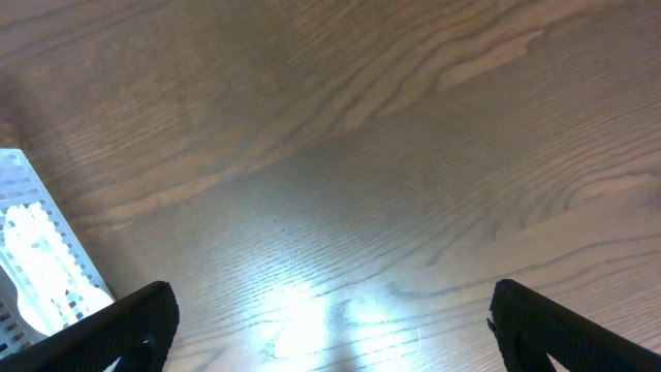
The range from the camera to the surface at (429,228) is thirty-eight centimetres.
In this image, the depth of the surface at (526,243) is roughly thirty-eight centimetres.
The real-world distance between the surface at (422,87) and the surface at (41,81) is approximately forty centimetres.
The surface at (189,297) lies at a distance from the surface at (429,228) of about twenty-nine centimetres.
The depth of the surface at (189,297) is thirty-nine centimetres.
